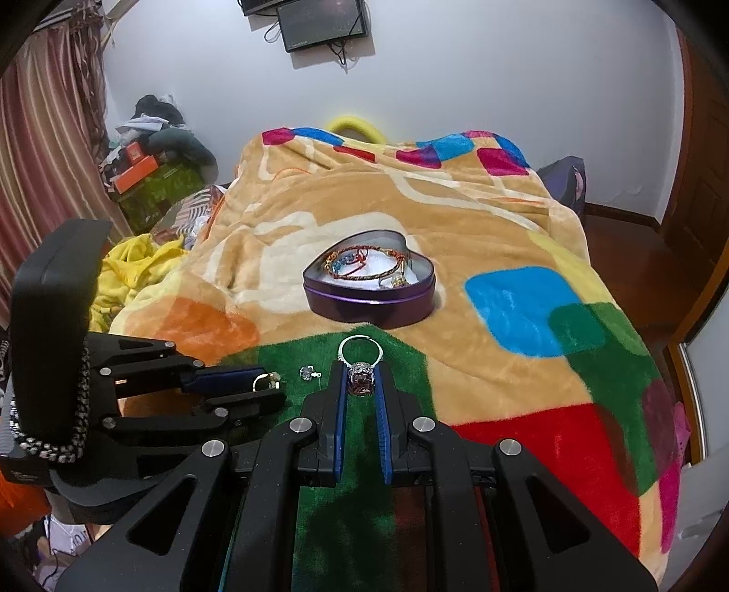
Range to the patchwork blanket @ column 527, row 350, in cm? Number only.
16.4
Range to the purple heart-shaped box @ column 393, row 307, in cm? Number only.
19.5
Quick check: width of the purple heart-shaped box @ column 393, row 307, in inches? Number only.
3.9
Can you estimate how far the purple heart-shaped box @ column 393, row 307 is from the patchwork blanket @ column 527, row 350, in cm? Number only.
10.1
